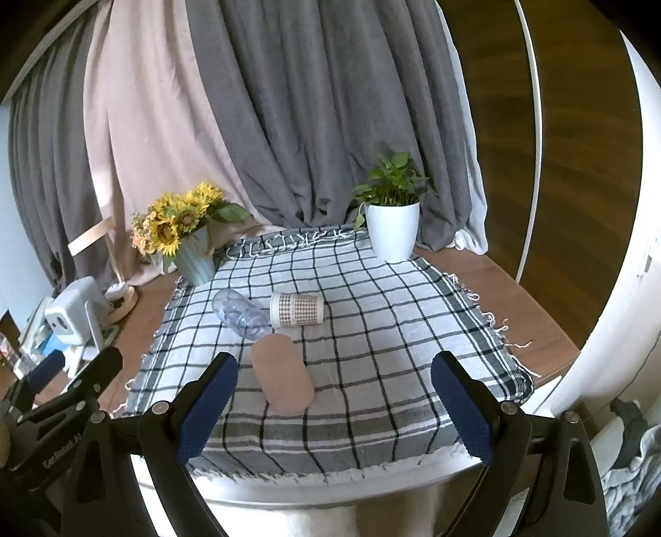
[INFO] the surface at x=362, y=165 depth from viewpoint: 71 centimeters.
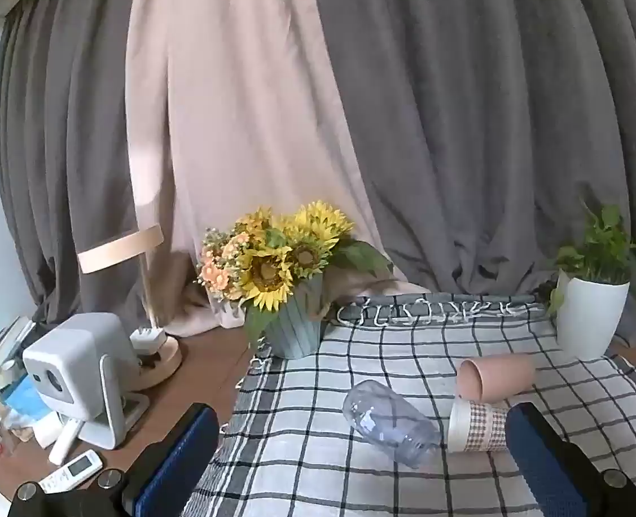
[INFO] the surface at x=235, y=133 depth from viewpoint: 65 centimeters.
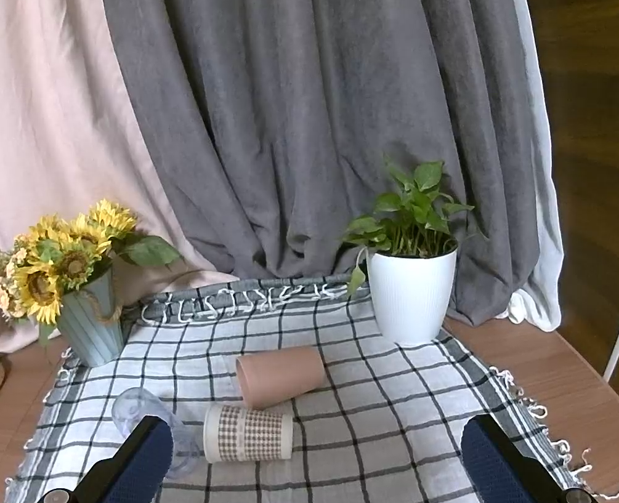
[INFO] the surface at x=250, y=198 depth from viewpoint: 67 centimeters.
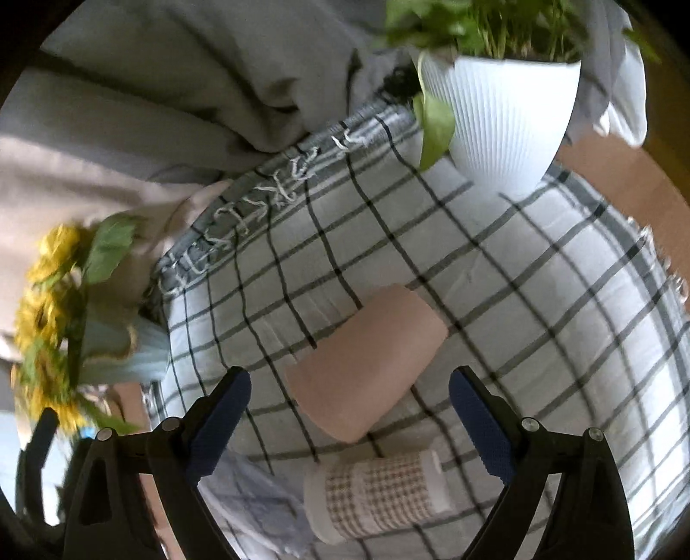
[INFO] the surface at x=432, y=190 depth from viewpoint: 25 centimeters.
